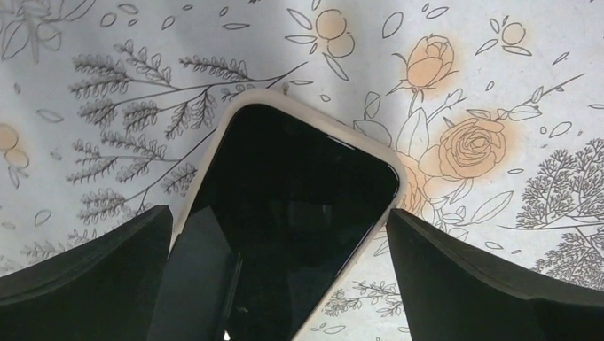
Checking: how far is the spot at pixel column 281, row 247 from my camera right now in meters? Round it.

0.16

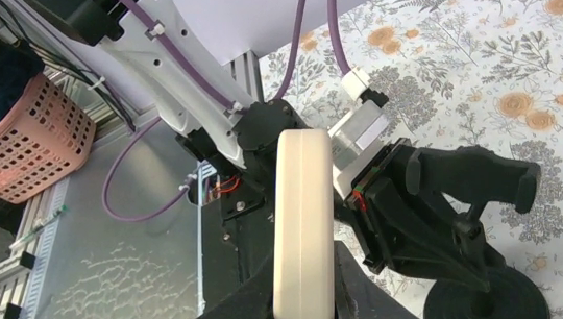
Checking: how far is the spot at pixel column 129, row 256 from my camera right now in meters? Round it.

0.73

